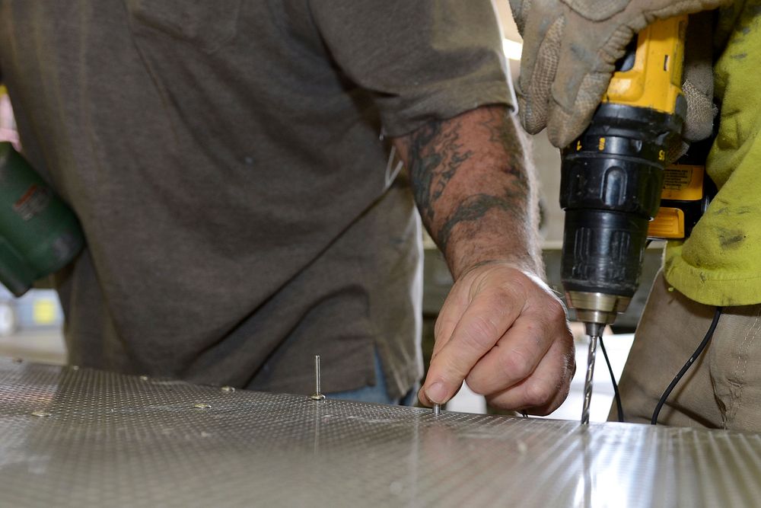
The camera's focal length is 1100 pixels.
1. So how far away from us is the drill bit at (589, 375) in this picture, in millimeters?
747 mm from the camera.
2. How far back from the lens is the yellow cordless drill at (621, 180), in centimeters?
It's roughly 70.7 cm from the lens.
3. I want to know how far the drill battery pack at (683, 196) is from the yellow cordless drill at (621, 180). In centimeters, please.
The distance is about 10.0 cm.
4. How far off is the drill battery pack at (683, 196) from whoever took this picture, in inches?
The camera is 30.9 in from the drill battery pack at (683, 196).
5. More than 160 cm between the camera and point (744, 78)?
No.
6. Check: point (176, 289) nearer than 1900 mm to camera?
Yes.
